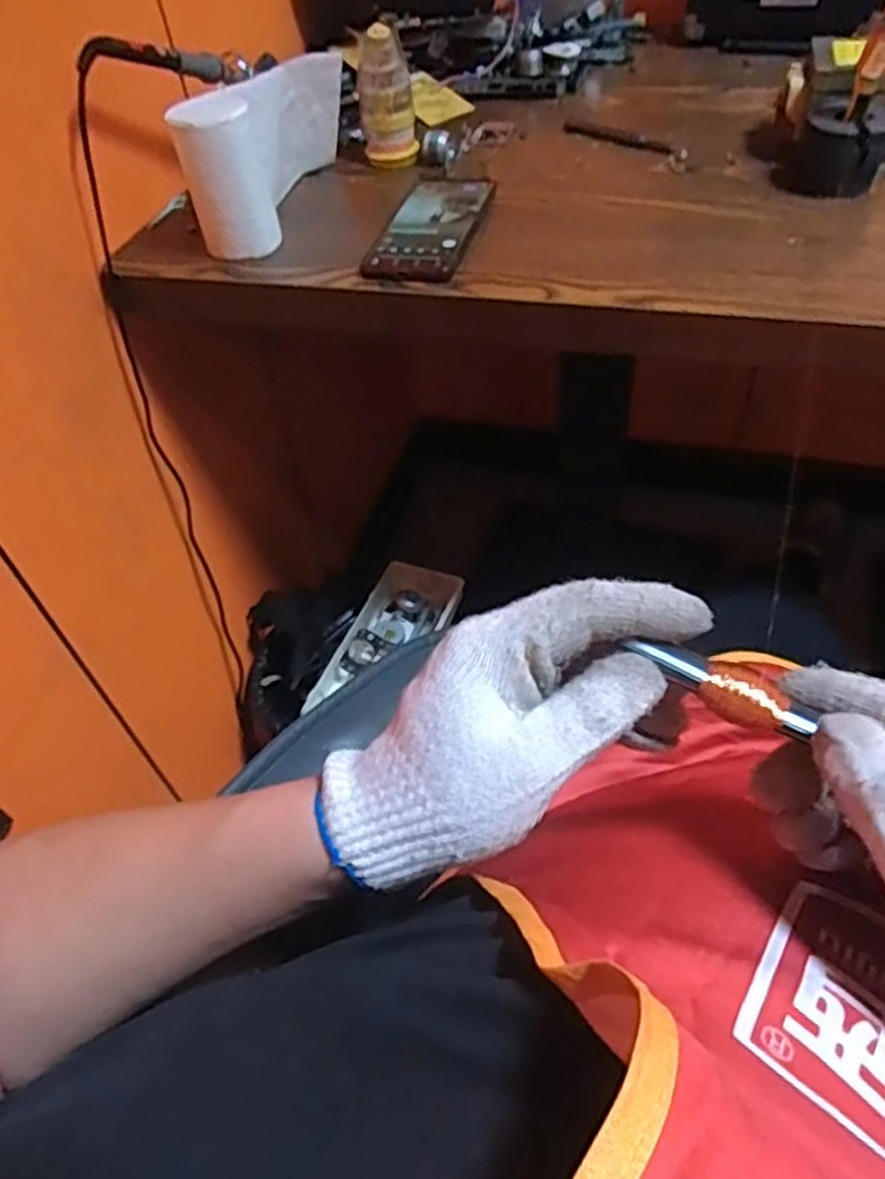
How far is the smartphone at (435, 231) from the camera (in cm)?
63.8
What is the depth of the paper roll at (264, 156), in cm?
65.6
